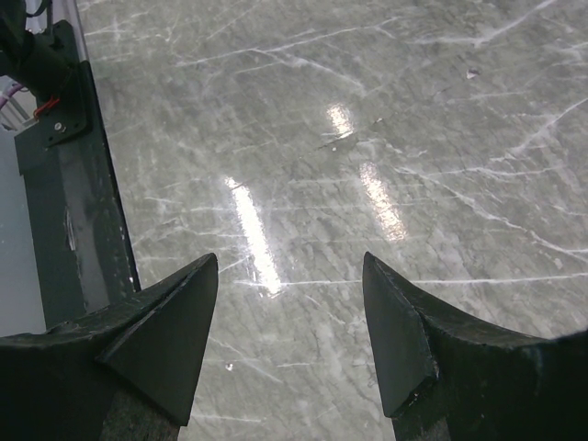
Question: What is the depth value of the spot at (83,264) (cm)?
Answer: 41.6cm

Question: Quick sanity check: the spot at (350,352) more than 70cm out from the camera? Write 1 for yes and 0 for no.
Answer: 0

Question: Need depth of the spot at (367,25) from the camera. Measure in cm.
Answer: 41.4cm

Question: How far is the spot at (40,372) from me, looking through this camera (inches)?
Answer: 2.0in

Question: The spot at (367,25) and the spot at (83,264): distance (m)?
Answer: 0.430m

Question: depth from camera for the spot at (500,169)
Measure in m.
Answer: 0.341m

